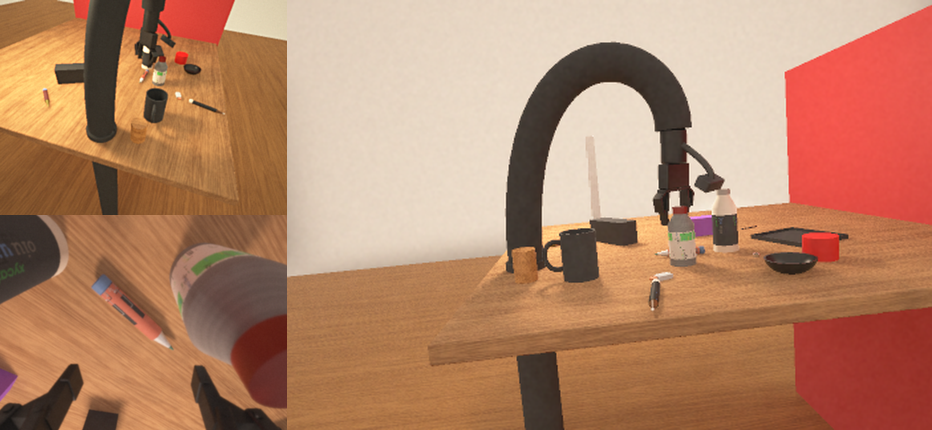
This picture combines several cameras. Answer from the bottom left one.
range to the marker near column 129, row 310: 149 mm.
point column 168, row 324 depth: 175 mm.
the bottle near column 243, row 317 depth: 55 mm.
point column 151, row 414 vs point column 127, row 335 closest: Point column 127, row 335.
